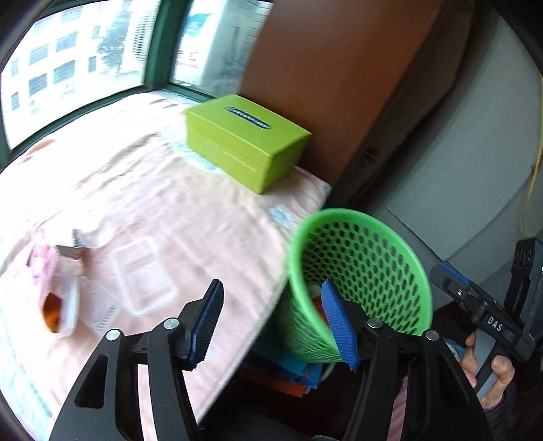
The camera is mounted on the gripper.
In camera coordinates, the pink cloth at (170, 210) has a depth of 0.28 metres.
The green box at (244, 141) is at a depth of 0.30 metres.
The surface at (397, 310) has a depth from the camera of 0.33 metres.
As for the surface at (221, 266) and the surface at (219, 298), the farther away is the surface at (221, 266).
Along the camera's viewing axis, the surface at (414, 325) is 0.26 metres out.
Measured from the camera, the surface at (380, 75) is 0.26 metres away.
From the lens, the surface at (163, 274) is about 0.22 metres away.
